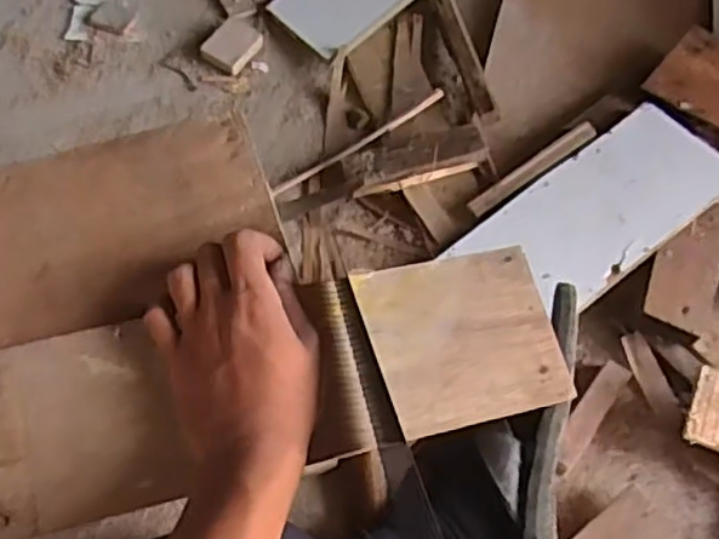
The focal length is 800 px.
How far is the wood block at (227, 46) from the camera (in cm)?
83.5
